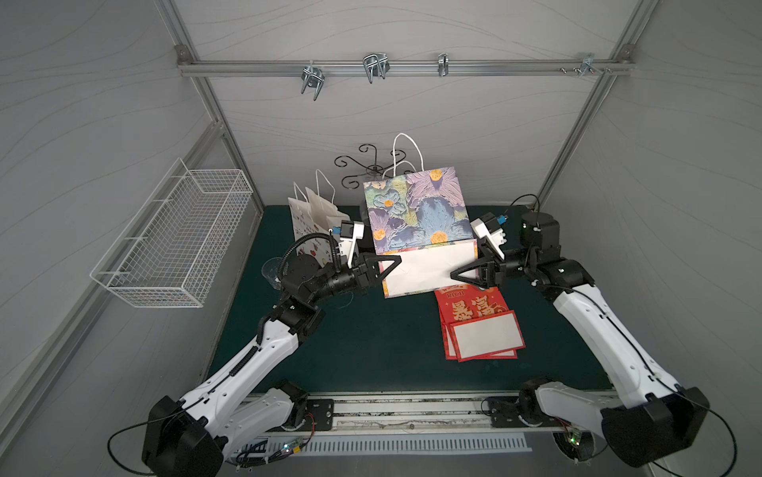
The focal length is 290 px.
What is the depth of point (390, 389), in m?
0.795
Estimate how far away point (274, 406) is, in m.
0.591
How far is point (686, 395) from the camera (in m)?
0.388
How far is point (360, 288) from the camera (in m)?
0.566
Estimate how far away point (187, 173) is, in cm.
76.8
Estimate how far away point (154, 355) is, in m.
0.692
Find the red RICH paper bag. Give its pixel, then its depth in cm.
(448, 334), 87.4 cm
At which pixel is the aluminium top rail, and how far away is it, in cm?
(395, 66), 80.1 cm
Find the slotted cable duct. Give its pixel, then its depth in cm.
(277, 445), 71.2 cm
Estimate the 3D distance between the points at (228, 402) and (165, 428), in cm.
8.5
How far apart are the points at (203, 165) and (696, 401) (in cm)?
112.9
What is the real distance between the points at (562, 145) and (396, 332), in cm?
87.9
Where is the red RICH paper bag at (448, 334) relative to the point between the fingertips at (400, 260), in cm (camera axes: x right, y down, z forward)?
15.5, 24.6, 25.5
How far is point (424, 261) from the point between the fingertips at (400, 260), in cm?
5.0
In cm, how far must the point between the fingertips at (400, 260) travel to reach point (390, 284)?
5.6
